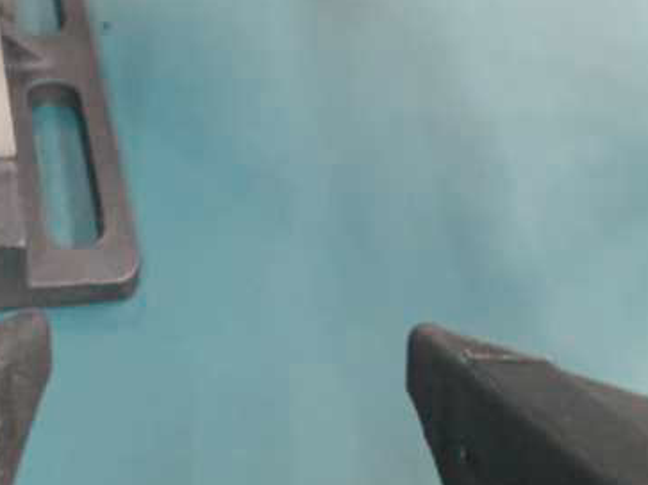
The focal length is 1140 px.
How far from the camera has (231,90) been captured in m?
0.394

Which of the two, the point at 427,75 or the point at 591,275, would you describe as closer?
the point at 591,275

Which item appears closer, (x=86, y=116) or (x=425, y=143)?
(x=86, y=116)

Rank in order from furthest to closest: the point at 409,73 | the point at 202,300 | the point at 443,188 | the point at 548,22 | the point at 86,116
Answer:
the point at 548,22 → the point at 409,73 → the point at 443,188 → the point at 86,116 → the point at 202,300

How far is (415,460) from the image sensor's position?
31.4cm

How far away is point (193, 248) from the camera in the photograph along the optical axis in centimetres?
34.4

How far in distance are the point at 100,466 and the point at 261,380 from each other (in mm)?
53

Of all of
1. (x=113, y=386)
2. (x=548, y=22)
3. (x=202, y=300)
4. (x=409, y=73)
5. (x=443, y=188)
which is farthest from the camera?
(x=548, y=22)

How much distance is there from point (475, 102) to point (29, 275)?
0.186 meters

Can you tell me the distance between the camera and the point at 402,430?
0.319m

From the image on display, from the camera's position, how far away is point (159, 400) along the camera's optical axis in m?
0.306

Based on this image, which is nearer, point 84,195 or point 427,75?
point 84,195

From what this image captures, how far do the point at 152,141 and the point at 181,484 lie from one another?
0.125m

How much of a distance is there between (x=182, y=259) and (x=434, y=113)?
0.392ft

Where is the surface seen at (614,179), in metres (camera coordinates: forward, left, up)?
(0.410, -0.101, 0.022)

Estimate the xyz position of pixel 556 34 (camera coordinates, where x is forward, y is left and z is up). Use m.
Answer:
(0.459, -0.091, 0.082)

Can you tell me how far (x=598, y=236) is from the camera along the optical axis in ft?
1.277

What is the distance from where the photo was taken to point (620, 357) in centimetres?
35.6

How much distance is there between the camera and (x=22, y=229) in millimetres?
295

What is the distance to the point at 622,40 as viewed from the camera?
1.533ft

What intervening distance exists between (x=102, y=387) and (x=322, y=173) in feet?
0.371

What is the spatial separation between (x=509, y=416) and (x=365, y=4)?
1.100 ft

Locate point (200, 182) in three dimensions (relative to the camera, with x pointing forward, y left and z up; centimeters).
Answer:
(36.2, 3.9, 1.9)
